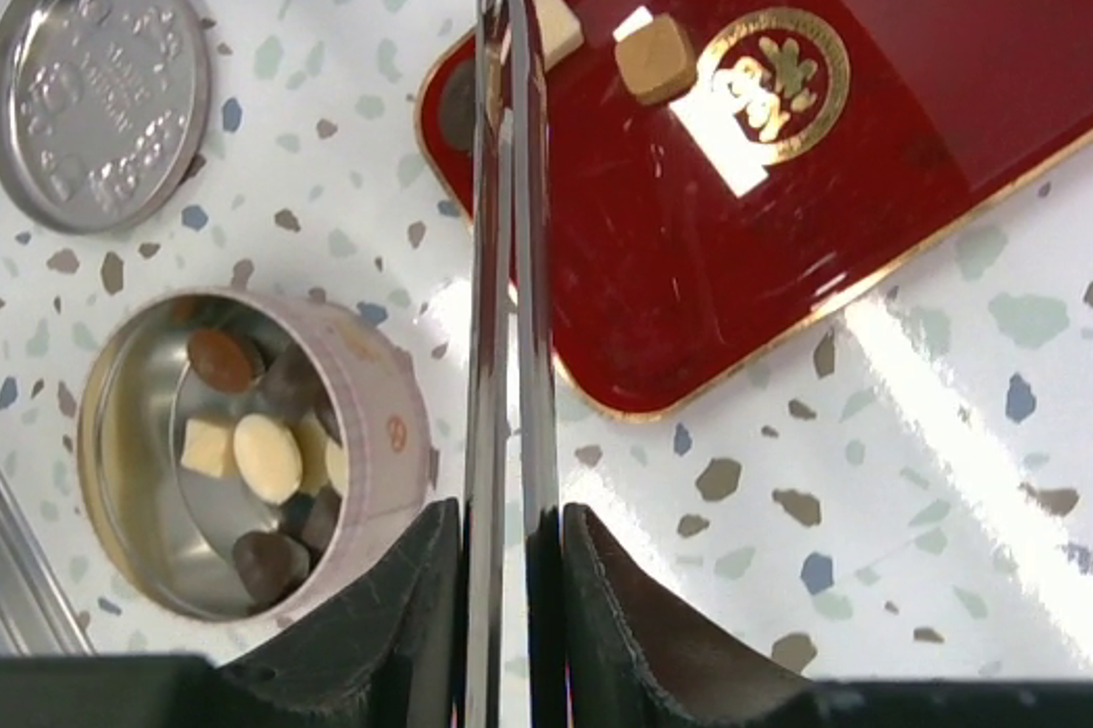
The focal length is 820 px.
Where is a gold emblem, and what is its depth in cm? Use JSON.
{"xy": [779, 65], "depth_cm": 29.7}
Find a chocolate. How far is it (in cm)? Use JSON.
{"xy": [226, 359], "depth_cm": 35.8}
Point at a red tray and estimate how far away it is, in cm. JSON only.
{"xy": [950, 51], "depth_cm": 27.8}
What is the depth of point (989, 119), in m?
0.275
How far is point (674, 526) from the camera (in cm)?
32.2
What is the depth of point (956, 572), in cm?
28.7
